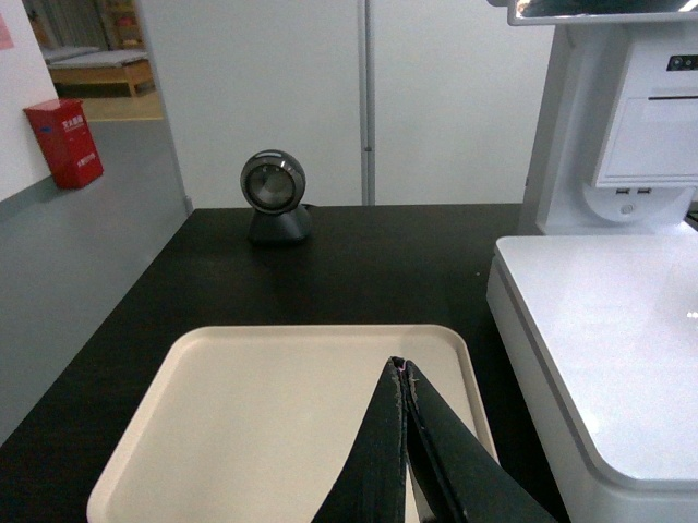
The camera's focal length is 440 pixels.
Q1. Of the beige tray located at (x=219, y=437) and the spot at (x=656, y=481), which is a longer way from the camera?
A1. The beige tray located at (x=219, y=437)

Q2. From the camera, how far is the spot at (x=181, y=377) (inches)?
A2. 17.1in

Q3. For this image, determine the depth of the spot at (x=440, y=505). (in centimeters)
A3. 6.9cm

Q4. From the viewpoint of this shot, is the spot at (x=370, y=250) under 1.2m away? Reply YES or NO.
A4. YES

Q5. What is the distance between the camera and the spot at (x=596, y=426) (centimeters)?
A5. 26.8cm

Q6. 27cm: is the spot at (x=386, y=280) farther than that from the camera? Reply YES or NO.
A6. YES

